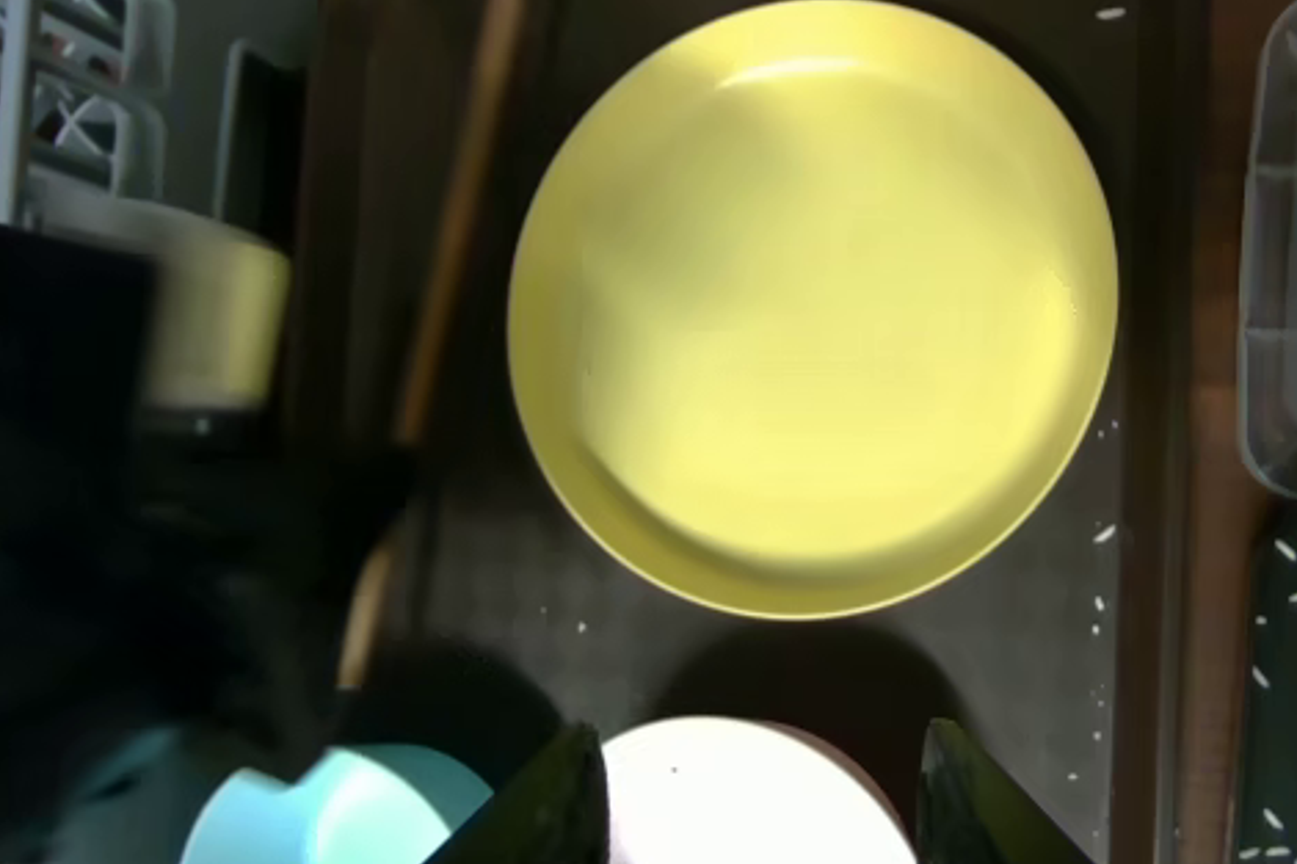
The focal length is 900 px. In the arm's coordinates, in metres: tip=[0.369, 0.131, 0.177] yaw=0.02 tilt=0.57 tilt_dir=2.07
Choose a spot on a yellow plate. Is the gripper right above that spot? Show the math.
Yellow plate: pixel (809, 313)
Where the gripper would land: (928, 631)
Offset right in the picture ≈ -0.036 m
Offset up in the picture ≈ 0.098 m
Picture right, in the arm's axes = (cos(yaw), sin(yaw)) = (cos(0.02), sin(0.02)) = (1.000, 0.020)
Picture up, in the arm's axes = (-sin(yaw), cos(yaw)) = (-0.020, 1.000)
Move = offset right × picture right + offset up × picture up = -0.036 × (1.000, 0.020) + 0.098 × (-0.020, 1.000) = (-0.038, 0.097) m
Goal = tip + move = (0.369, 0.131) + (-0.038, 0.097) = (0.331, 0.228) m
Distance to move = √((-0.038)² + 0.097²) = 0.104 m
Lined up (within 0.02 m)? 0.104 ≥ 0.02, so no
